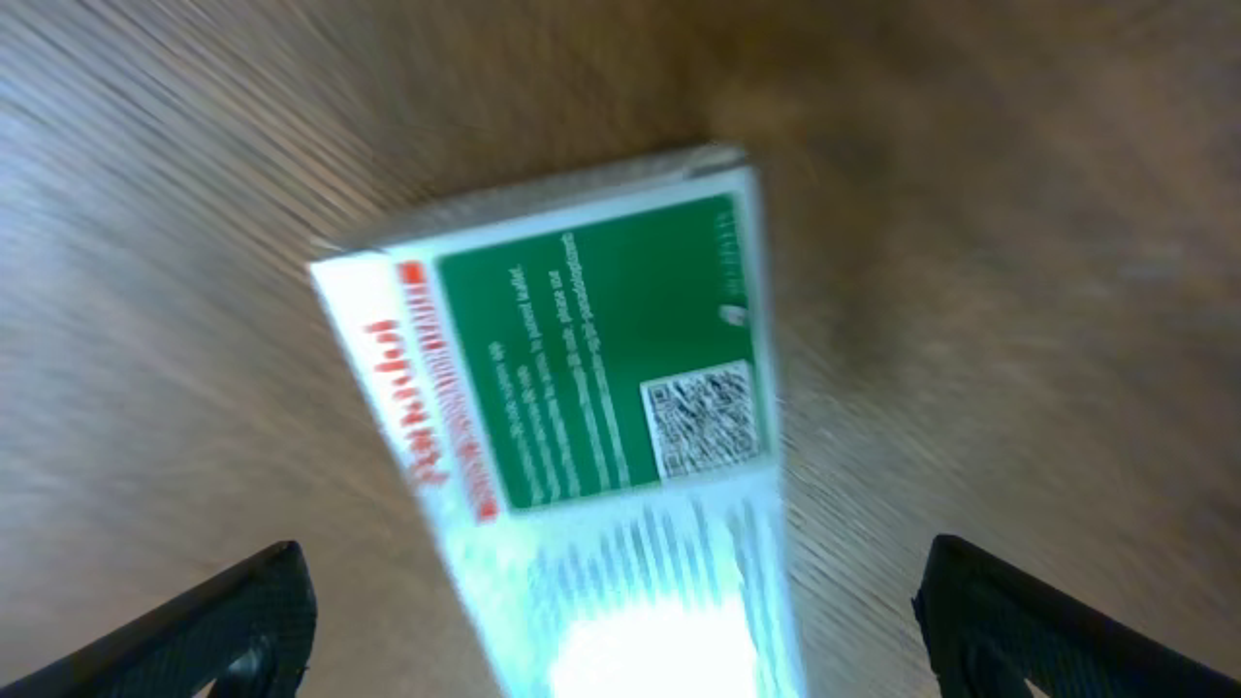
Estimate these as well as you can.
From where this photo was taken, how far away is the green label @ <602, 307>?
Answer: 72 millimetres.
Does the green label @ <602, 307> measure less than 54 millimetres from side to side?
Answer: Yep.
